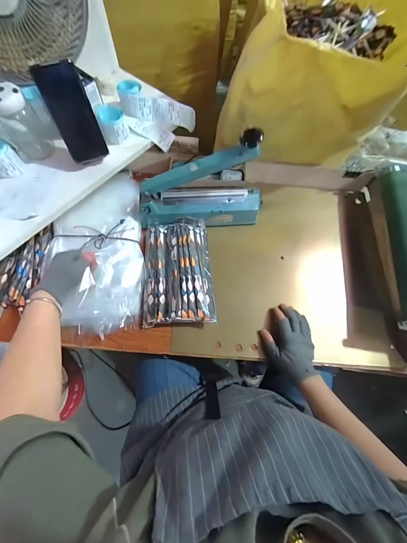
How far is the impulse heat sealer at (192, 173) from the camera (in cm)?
53.6
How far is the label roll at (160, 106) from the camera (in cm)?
60.2
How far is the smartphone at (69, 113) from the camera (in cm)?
46.9
